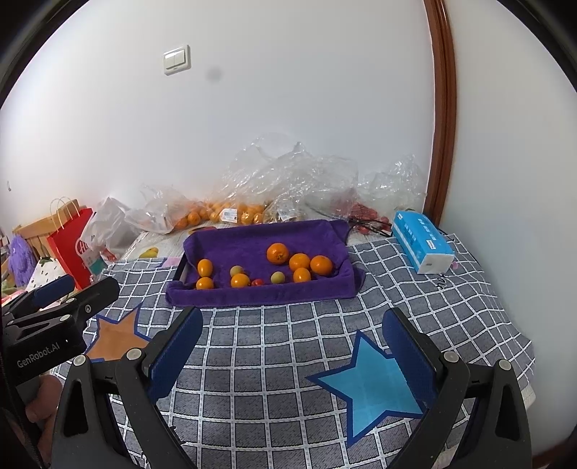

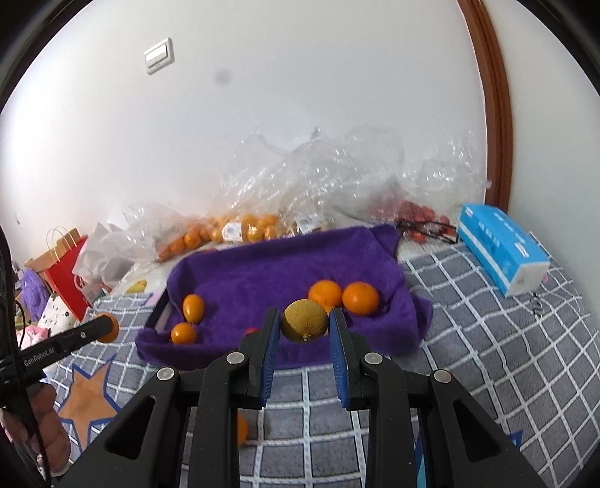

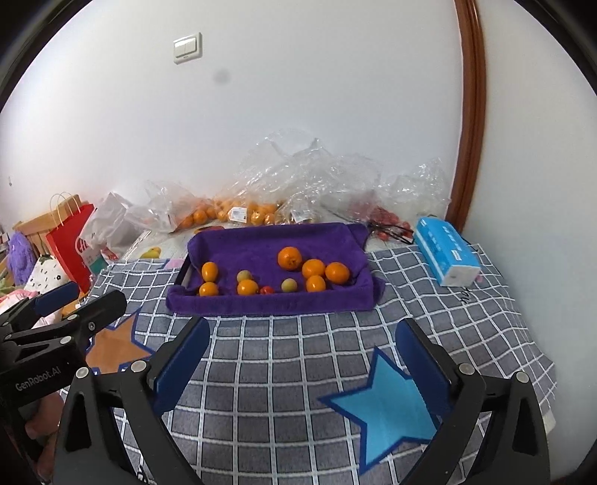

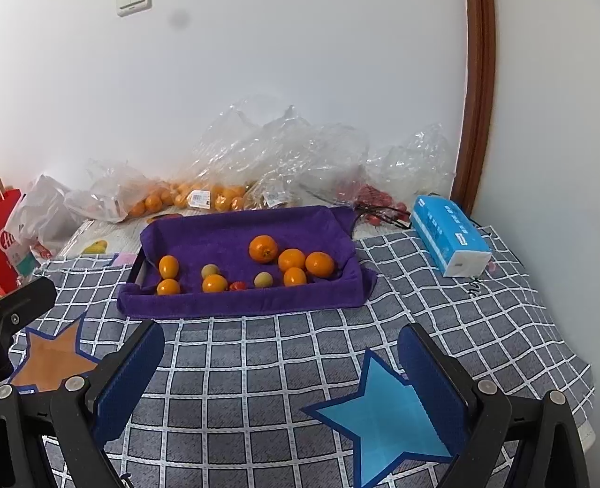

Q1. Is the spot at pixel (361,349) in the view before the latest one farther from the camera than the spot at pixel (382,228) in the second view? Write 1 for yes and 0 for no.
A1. 0

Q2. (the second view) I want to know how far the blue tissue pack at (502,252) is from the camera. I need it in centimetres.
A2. ~21.2 centimetres.

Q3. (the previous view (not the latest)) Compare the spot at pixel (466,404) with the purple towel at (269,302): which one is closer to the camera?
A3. The spot at pixel (466,404).

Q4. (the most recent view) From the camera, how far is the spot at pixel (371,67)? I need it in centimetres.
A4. ~53.5 centimetres.

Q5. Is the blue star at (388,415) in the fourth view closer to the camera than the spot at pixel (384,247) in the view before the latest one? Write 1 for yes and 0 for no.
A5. 1

